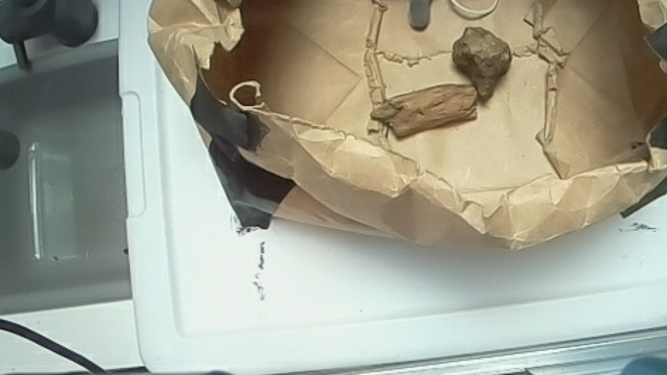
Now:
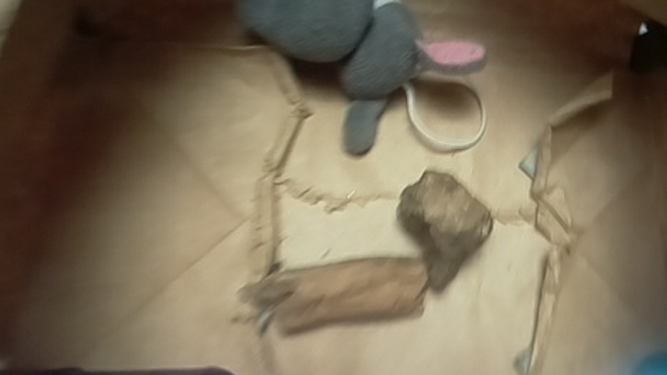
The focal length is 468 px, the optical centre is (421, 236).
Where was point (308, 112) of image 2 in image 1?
[386, 7]
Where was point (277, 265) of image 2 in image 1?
[386, 101]
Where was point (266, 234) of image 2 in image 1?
[377, 82]
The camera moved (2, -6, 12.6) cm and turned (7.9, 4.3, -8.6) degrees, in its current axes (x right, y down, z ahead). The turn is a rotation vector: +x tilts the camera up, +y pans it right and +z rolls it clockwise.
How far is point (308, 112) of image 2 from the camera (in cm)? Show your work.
In image 1: (386, 7)
Lens distortion: small
Corrected for the turn = (386, 7) rotated by (-7.9, -4.3, 8.6) degrees = (382, 76)
Shift in x = 382 − 308 = 74 px
Pixels from centre = 382 − 421 = -39 px
Depth = (focal length × move right − pixels from centre × move ahead) / shift = (468 × 2 − (-39) × 12.6) / 74 = (936 − (-491.4)) / 74 = 1427.4 / 74 = 19.3 cm
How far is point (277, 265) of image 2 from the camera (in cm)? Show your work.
In image 1: (386, 101)
Lens distortion: small
Corrected for the turn = (386, 101) rotated by (-7.9, -4.3, 8.6) degrees = (368, 162)
Shift in y = 162 − 265 = -103 px
Pixels from centre = 162 − 236 = -74 px
Depth = (focal length × move down − pixels from centre × move ahead) / shift = (468 × (-6) − (-74) × 12.6) / (-103) = (-2808 − (-932.4)) / (-103) = -1875.6 / (-103) = 18.2 cm
